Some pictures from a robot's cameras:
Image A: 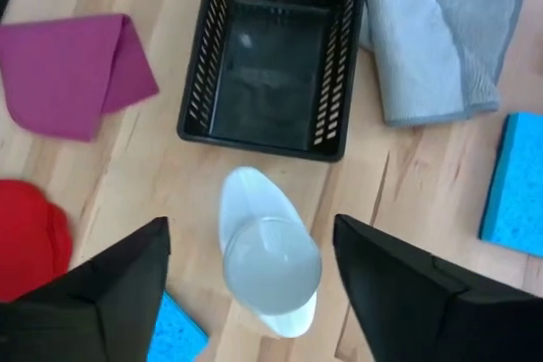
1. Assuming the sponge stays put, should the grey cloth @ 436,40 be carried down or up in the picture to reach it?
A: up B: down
B
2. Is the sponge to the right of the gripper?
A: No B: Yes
B
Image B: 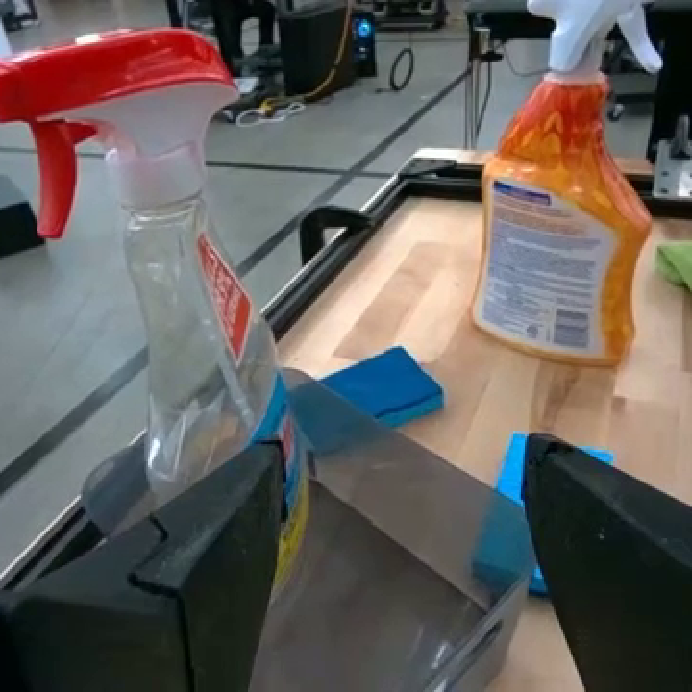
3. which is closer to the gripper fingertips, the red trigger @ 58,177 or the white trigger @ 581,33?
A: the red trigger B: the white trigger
A
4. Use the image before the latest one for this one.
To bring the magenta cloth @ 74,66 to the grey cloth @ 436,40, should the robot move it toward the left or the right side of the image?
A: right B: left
A
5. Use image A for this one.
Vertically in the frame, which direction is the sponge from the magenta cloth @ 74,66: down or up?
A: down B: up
A
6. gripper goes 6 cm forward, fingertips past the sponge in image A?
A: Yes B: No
B
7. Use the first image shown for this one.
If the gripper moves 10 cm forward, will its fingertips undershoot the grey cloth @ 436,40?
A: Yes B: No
A
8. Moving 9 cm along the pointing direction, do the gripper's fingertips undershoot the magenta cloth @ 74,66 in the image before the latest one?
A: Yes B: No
A
